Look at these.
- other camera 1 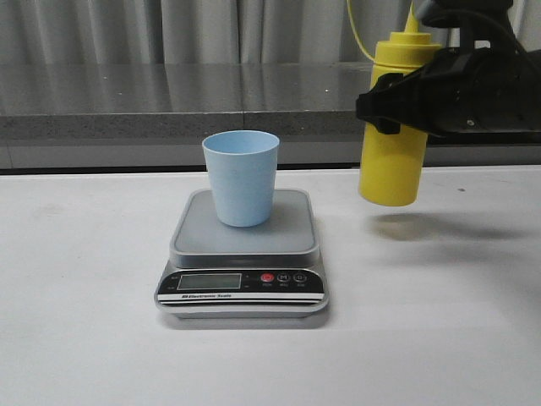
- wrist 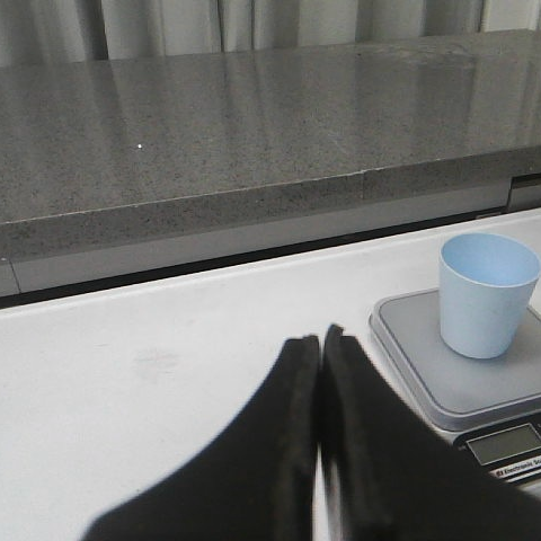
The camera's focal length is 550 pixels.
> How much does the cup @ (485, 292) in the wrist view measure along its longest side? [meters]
Roughly 0.102 m
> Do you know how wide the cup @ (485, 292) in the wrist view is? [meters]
Roughly 0.067 m
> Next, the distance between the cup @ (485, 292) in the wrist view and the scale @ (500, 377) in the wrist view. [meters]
Roughly 0.076 m
